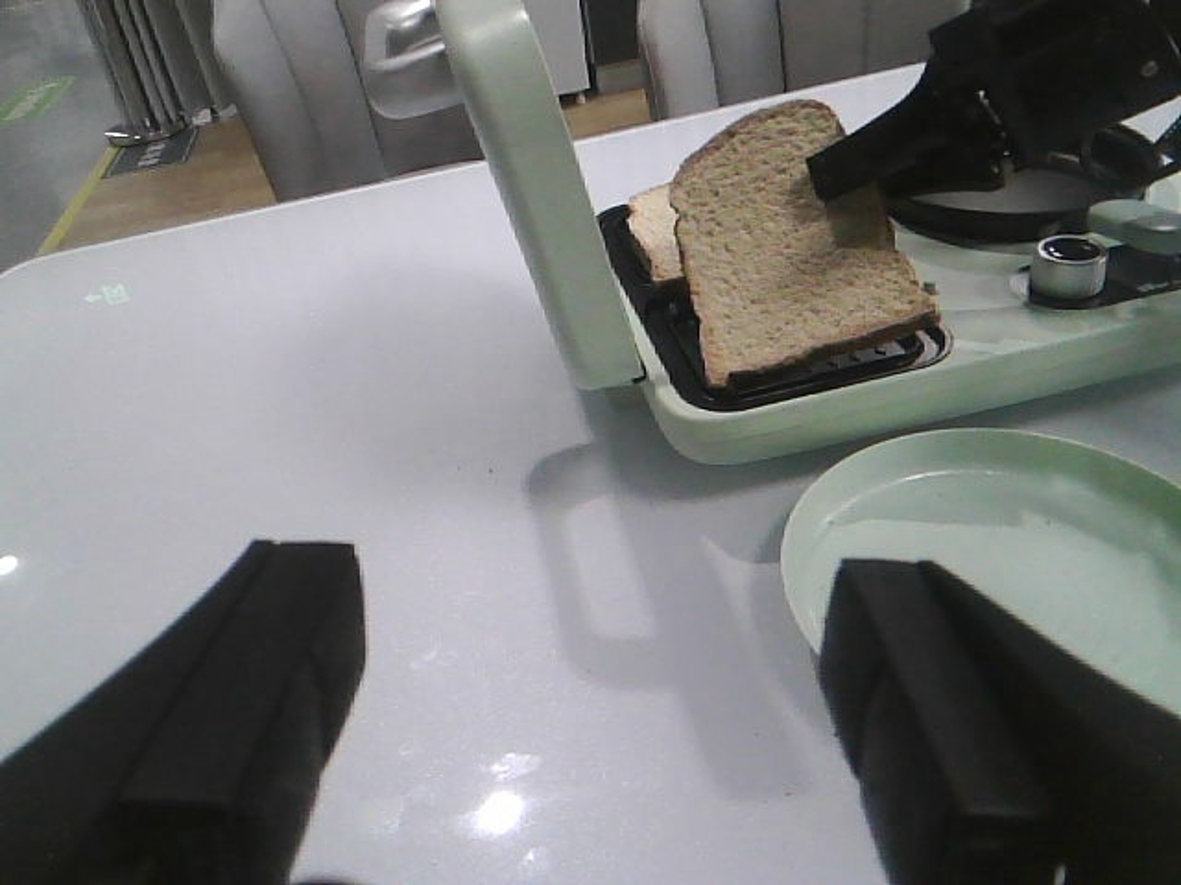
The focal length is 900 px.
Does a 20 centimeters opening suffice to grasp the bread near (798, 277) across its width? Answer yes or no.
yes

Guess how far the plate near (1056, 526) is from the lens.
Roughly 40.7 centimeters from the viewpoint.

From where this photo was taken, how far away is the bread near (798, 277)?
It's 43.7 centimeters away.

